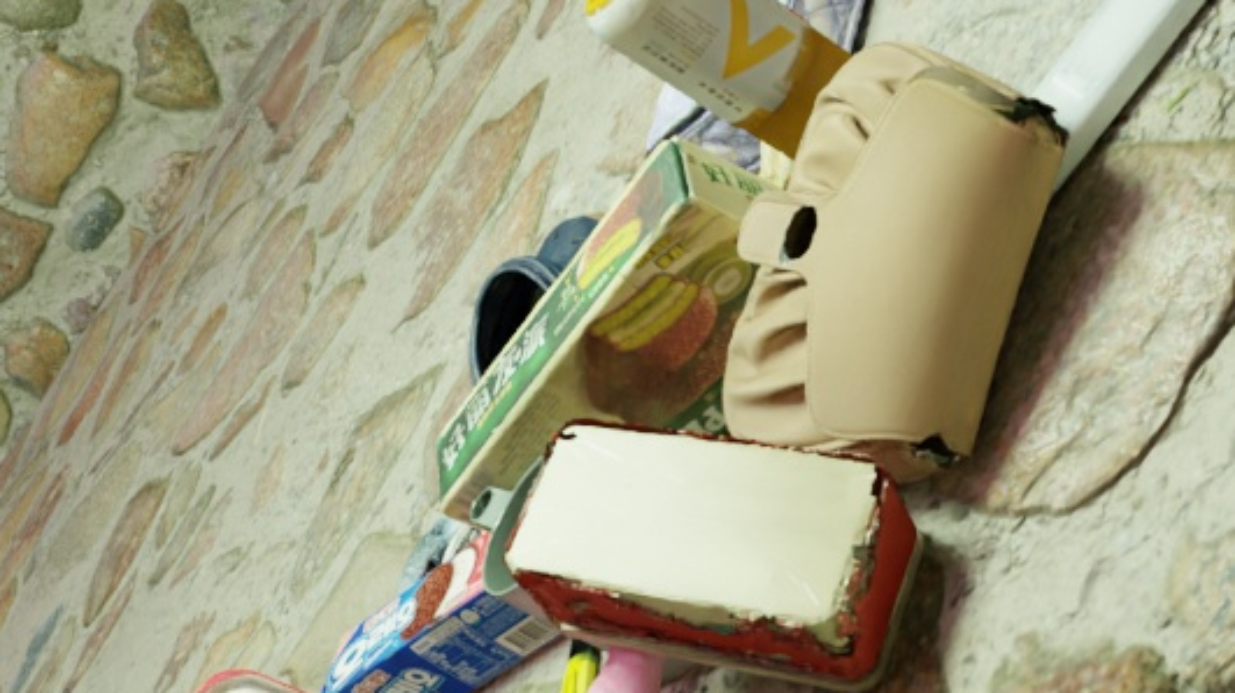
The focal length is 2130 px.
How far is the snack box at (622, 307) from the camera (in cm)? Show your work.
Endpoints: (732, 162), (457, 519)
Real span ≈ 23.5 cm
Apparent span = sqrt((732 - 457)^2 + (519 - 162)^2) = 451 px
Distance from the camera = focal length * real span / apparent span = 2130 * 23.5 / 451 = 111.0 cm
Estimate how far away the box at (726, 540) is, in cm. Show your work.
Endpoints: (483, 503), (912, 588)
Real span ≈ 19.0 cm
Apparent span = sqrt((912 - 483)^2 + (588 - 503)^2) = 437 px
Distance from the camera = focal length * real span / apparent span = 2130 * 19.0 / 437 = 92.6 cm
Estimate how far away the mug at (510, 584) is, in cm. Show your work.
Endpoints: (535, 464), (677, 681)
Real span ≈ 13.1 cm
Apparent span = sqrt((677 - 535)^2 + (681 - 464)^2) = 259 px
Distance from the camera = focal length * real span / apparent span = 2130 * 13.1 / 259 = 107.7 cm
